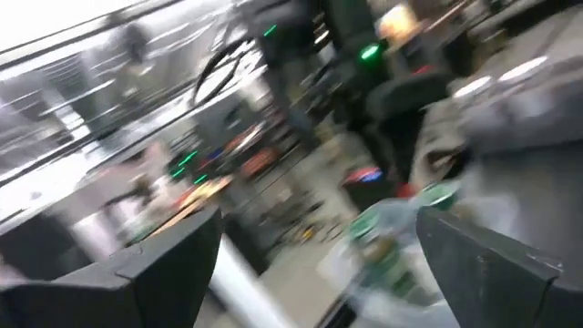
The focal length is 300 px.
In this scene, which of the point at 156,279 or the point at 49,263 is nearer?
the point at 156,279

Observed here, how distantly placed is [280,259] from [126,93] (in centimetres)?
277.5

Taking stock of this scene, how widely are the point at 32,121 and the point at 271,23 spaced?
4221 millimetres

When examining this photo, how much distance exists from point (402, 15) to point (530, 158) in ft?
9.992

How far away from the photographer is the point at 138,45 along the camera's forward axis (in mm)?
3702

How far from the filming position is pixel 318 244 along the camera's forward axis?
8.326 ft

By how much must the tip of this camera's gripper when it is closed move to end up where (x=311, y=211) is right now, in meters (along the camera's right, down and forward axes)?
(0.180, 0.486, 3.202)

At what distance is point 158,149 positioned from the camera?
3.608m

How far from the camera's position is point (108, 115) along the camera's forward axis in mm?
3558

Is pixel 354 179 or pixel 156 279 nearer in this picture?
pixel 156 279

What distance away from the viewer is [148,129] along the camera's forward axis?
3.698 m

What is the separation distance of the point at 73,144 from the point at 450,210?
419.0cm

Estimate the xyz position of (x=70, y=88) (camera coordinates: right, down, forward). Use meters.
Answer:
(-2.599, -0.905, 3.393)

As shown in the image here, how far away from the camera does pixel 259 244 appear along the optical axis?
8.766ft

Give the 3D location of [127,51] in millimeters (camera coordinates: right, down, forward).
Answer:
(-2052, -1423, 3611)

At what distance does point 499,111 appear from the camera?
1.768 feet

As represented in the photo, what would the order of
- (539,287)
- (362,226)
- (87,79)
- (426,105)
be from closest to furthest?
(539,287) < (426,105) < (362,226) < (87,79)

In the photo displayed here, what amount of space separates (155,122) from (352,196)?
2.757 meters

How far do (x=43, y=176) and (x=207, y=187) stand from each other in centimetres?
208.2

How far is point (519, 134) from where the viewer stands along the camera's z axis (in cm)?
46.8

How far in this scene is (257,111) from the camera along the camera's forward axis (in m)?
3.380

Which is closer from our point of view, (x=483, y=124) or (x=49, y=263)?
(x=483, y=124)

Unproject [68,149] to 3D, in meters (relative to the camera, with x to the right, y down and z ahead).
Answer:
(-2.646, -0.197, 3.428)

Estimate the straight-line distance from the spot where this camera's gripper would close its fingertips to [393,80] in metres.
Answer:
0.166

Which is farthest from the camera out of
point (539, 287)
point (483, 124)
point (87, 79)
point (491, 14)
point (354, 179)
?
point (87, 79)

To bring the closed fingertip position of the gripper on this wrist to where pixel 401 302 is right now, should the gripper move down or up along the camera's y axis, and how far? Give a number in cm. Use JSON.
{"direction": "down", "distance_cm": 14.4}

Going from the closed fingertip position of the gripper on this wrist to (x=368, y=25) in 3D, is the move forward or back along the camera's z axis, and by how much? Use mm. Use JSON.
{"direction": "forward", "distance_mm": 173}
